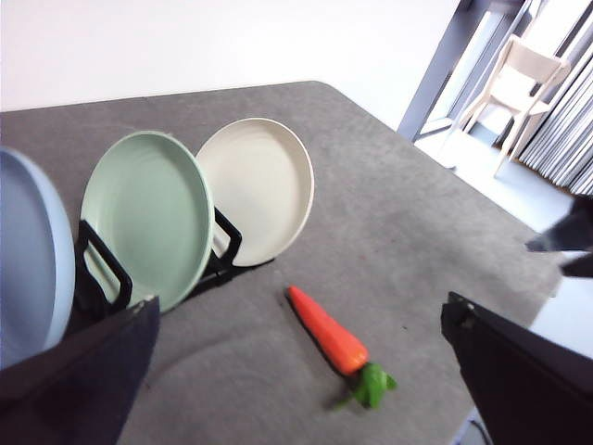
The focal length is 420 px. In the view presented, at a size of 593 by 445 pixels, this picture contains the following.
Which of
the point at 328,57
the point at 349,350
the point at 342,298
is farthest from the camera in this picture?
the point at 328,57

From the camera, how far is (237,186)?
586mm

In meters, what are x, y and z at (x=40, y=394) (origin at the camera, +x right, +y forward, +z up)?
(-0.049, 0.079, -0.032)

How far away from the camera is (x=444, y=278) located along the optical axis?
69.0 centimetres

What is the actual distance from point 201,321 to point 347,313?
0.197 metres

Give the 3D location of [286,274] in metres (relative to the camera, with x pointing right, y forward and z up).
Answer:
(-0.023, 0.594, -0.073)

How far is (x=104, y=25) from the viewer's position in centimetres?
68.5

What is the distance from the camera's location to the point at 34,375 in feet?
0.273

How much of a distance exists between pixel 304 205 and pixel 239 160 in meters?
0.125

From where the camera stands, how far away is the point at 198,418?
1.370 feet

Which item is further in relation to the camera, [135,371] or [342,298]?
[342,298]

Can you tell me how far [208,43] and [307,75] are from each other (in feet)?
1.109

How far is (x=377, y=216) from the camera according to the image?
0.761m

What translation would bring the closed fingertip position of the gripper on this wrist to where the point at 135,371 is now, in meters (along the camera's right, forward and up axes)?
(-0.045, -0.019, -0.013)

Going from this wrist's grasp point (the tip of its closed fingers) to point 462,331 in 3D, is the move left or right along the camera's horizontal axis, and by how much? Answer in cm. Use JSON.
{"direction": "right", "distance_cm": 4.5}

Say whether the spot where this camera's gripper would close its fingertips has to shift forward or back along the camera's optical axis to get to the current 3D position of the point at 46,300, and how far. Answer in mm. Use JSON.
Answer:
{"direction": "forward", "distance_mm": 238}

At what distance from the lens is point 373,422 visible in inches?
18.68

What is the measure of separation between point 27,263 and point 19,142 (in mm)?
320

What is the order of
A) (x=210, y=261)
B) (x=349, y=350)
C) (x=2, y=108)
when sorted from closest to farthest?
(x=349, y=350) → (x=210, y=261) → (x=2, y=108)

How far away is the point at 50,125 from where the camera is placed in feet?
2.173

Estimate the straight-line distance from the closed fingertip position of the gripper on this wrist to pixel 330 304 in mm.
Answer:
457

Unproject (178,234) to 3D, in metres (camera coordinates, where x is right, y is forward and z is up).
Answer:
(-0.141, 0.475, -0.012)

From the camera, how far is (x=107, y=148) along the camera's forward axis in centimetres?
66.5

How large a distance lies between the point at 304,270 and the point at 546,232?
0.310 meters

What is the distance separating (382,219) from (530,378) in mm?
674

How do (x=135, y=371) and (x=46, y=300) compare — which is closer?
(x=135, y=371)

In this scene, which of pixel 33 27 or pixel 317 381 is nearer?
pixel 317 381
